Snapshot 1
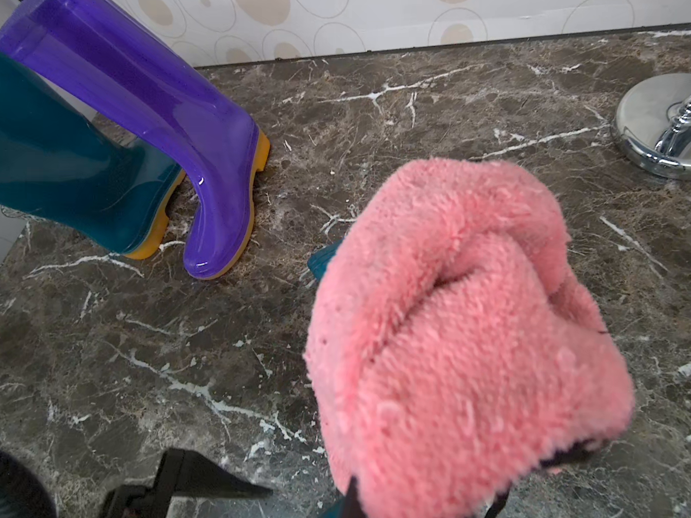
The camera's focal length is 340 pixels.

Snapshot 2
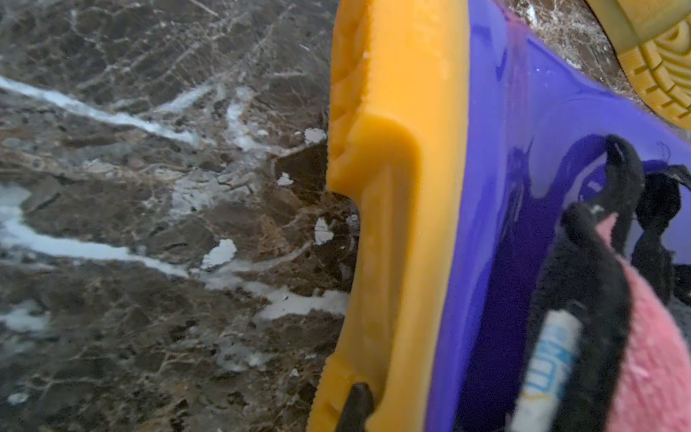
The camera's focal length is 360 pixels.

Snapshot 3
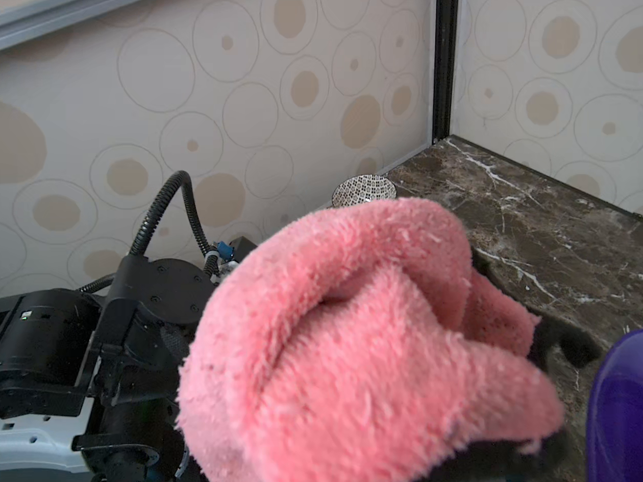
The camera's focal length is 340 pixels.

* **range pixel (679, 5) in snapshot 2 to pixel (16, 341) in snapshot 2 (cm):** 37.3
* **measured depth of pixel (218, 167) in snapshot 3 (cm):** 60.9
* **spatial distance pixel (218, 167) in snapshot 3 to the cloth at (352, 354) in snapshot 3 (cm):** 59.6
